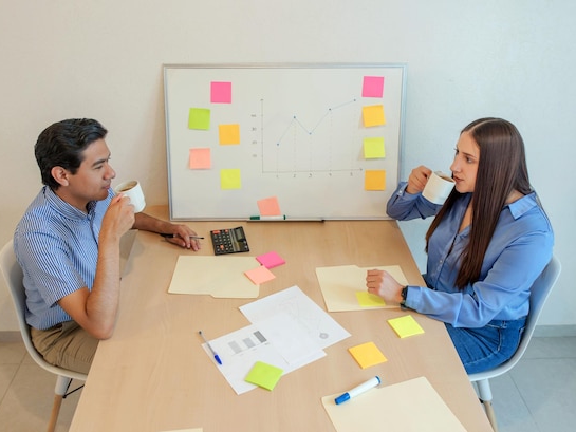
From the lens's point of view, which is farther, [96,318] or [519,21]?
[519,21]

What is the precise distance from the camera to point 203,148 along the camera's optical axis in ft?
6.72

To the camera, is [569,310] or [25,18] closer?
[25,18]

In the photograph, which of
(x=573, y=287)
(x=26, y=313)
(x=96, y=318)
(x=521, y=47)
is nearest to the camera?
(x=96, y=318)

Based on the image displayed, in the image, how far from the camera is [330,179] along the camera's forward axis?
2.10 m

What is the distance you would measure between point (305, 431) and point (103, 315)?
64 centimetres

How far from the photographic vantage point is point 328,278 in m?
1.70

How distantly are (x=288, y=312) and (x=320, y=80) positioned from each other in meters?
0.94

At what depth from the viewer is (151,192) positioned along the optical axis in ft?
7.25

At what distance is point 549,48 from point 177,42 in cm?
143

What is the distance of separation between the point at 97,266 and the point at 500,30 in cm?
168

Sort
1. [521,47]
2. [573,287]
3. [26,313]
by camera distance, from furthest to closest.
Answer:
[573,287], [521,47], [26,313]

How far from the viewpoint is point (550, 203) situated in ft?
7.54

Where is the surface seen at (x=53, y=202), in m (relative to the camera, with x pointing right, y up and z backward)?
(-0.74, 0.04, -1.60)

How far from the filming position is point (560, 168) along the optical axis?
7.28 feet

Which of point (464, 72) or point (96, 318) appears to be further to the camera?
point (464, 72)

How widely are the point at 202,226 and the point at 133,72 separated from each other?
66 centimetres

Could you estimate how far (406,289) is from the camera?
1.54 m

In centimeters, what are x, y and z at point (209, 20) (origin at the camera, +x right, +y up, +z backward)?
(-29, 73, -192)

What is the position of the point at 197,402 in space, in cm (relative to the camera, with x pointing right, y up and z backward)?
(-22, -45, -122)

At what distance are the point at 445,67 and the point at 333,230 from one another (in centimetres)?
78

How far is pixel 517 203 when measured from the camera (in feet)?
5.26

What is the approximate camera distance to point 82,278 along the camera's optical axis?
169 cm
